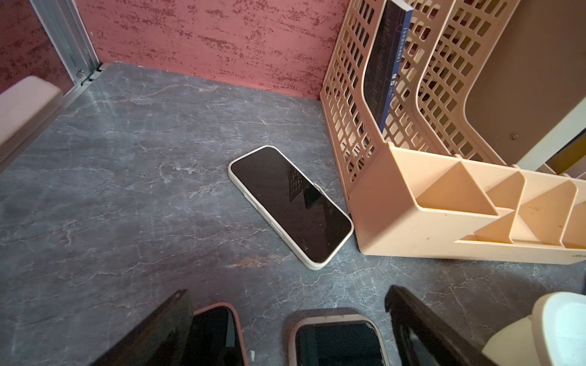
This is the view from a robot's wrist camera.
Comparing the white-cased phone near [290, 206] with the grey-cased phone near [336, 342], the nearer to the camera is the grey-cased phone.
Based on the photo, the length of the white-cased phone near [290, 206] is estimated at 15.4 cm.
Measured from the camera, the pink-cased phone near [215, 336] is 14.6 cm away.
